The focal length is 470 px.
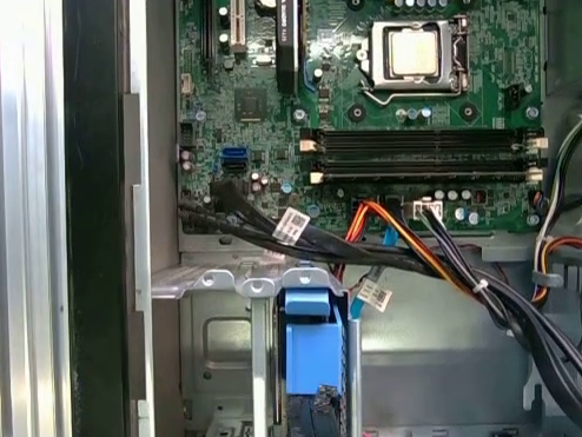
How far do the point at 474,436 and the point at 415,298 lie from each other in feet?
0.35

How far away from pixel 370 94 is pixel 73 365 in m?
0.24

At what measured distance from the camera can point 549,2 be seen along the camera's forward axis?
1.060 ft

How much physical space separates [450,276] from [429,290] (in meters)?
0.07

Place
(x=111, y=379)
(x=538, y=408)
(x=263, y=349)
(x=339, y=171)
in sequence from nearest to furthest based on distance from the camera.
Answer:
(x=111, y=379)
(x=263, y=349)
(x=339, y=171)
(x=538, y=408)

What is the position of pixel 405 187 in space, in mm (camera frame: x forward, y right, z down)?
(310, 76, -20)

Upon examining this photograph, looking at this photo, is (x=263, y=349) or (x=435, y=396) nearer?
(x=263, y=349)

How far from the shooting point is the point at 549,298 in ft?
0.95

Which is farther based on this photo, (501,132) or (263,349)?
(501,132)

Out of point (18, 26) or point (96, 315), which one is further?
point (18, 26)

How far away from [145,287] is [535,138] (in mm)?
261

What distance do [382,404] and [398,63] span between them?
236 millimetres

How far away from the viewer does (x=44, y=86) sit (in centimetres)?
32.8

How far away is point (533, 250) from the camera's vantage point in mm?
321

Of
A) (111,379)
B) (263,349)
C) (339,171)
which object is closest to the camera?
(111,379)

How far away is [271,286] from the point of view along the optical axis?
0.563 feet

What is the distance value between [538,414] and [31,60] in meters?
0.44

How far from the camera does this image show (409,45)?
312mm

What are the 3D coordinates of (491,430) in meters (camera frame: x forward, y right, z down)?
(0.329, 0.144, 0.152)

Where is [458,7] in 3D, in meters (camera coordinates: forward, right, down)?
(0.317, 0.112, -0.141)

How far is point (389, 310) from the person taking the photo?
332 mm

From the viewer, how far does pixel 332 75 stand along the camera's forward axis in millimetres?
315

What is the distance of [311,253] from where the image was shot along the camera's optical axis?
0.824ft
